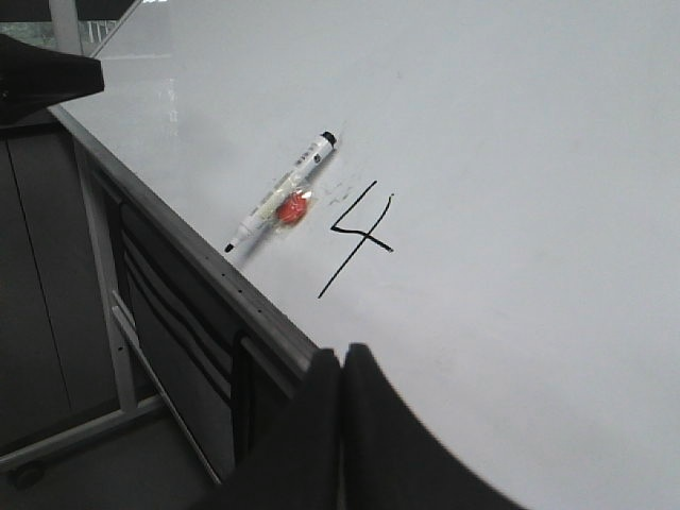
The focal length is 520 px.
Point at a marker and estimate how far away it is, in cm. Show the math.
Position in the image: (322, 146)
Endpoints: (225, 251), (333, 135)
Size in the image = sqrt((333 - 225)**2 + (251 - 135)**2) = 158 px
Real size ~ 13.0 cm
Depth = focal length * real size / size in the image = 520 * 13.0 / 158 = 42.8 cm
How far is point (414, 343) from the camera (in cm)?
32.0
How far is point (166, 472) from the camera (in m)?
1.206
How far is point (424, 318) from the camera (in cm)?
32.4
